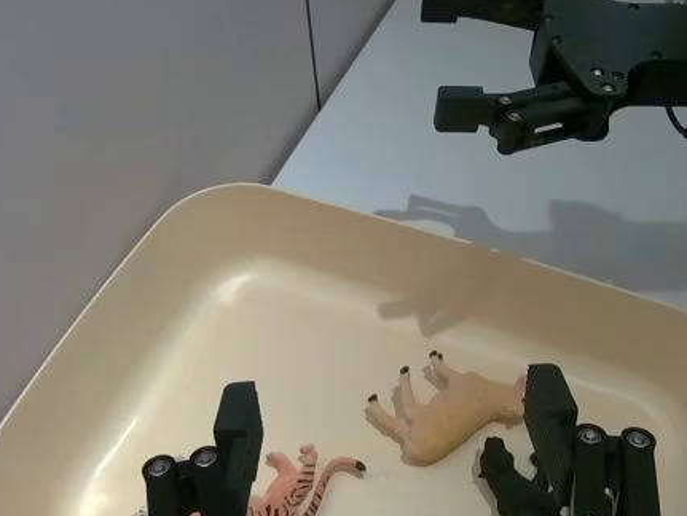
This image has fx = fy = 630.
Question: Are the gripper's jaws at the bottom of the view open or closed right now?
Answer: The gripper is open, with a wide gap between its two black fingers.

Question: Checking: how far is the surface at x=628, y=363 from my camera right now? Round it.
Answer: 39 centimetres

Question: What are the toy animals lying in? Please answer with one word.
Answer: Tray

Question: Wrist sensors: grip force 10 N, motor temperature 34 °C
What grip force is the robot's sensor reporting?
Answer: 10 N

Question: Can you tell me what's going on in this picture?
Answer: A robot gripper with two black fingers is reaching over a cream-coloured tray that holds a few toy animals, including a striped one and a plain tan one. Another black robot gripper is visible at the top right, above a white surface. Shadows fall across the surface and into the tray.

